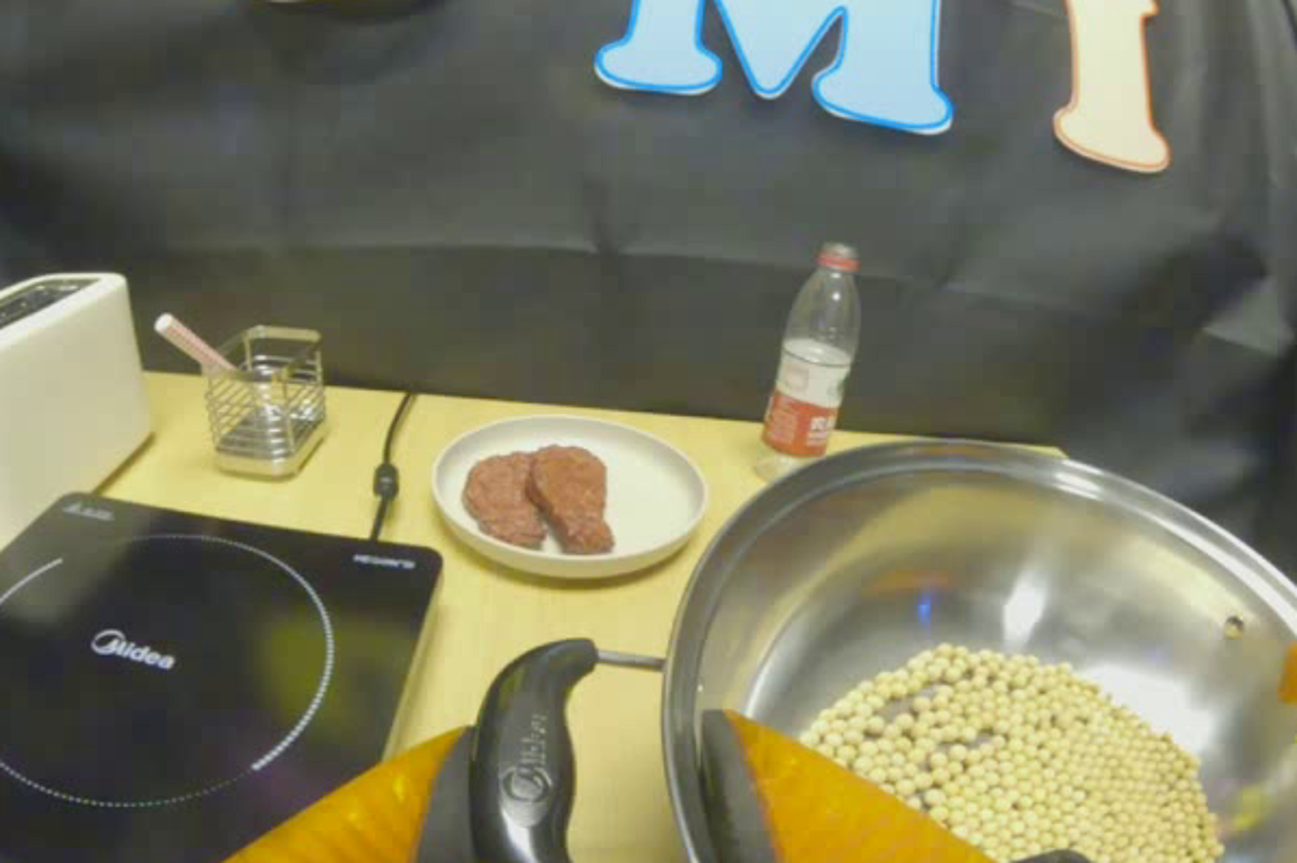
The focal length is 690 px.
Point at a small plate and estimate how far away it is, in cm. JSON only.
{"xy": [656, 497], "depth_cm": 56.2}
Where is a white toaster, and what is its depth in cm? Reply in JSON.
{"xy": [9, 389], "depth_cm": 37.0}
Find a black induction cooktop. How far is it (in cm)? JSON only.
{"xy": [135, 699], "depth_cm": 25.8}
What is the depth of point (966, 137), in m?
0.60
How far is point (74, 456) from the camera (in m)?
0.46
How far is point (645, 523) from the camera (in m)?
0.53
